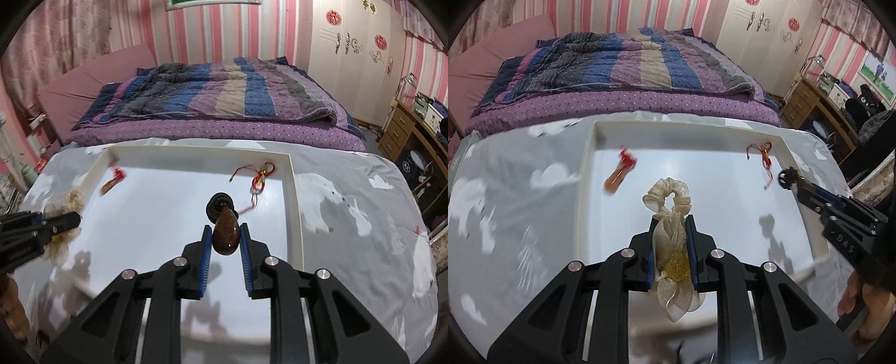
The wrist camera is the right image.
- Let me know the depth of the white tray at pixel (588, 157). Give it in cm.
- 18.7 centimetres
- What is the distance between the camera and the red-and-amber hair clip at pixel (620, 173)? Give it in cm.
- 20.3 centimetres
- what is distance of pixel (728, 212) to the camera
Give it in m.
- 0.210 metres
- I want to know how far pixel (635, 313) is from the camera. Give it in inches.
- 5.1 inches
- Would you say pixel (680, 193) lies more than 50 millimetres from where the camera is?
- yep
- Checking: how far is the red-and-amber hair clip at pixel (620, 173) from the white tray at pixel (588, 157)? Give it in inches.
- 1.7 inches
